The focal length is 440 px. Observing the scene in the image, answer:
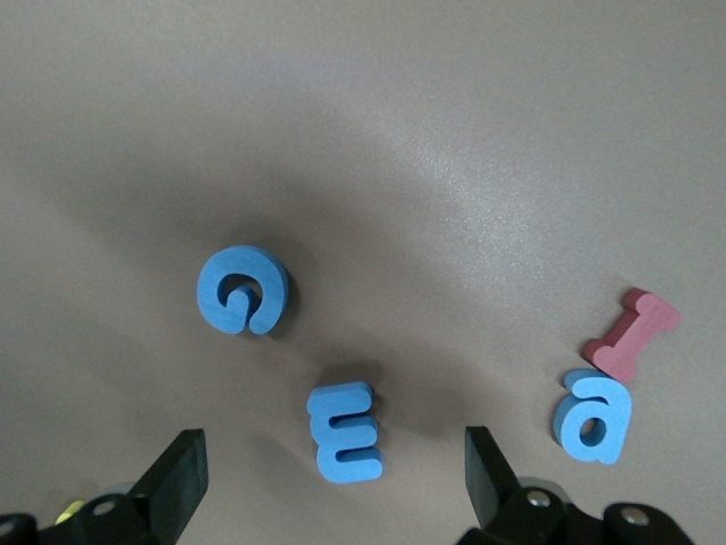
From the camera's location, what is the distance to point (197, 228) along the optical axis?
0.16m

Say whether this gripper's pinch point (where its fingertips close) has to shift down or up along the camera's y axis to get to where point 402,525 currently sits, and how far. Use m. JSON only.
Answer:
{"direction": "down", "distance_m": 0.041}

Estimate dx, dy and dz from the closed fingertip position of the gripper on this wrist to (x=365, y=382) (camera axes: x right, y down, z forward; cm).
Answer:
(1.1, -1.9, 0.2)

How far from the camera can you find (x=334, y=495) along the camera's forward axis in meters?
0.17

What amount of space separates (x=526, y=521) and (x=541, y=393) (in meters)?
0.08

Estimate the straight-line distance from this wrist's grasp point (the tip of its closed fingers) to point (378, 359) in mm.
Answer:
32

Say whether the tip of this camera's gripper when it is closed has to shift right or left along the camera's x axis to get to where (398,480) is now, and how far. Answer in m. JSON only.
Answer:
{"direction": "right", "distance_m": 0.024}

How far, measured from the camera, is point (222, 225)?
0.519 feet

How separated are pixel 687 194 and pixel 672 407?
79 mm

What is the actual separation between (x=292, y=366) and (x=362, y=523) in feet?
0.23

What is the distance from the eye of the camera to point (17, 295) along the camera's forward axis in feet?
0.54

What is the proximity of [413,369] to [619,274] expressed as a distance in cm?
8.3

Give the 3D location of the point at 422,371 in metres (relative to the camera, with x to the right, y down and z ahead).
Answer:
(0.021, 0.037, 0.165)

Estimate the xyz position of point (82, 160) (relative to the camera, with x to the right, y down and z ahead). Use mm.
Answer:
(-101, -41, 156)

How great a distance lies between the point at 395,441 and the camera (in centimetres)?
16.9

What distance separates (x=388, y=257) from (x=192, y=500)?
0.333 ft

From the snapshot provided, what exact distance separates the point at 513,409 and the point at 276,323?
95 mm

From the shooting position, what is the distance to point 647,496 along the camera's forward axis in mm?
171

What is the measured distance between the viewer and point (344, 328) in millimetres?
163

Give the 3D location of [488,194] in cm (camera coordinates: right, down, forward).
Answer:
(4.3, -2.8, 15.5)

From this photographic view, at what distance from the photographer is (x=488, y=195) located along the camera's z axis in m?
0.15

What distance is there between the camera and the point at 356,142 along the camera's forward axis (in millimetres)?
153
